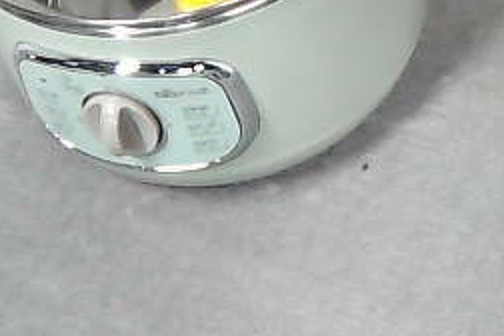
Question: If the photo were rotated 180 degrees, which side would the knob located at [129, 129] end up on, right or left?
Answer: Right

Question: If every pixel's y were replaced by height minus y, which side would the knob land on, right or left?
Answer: Left

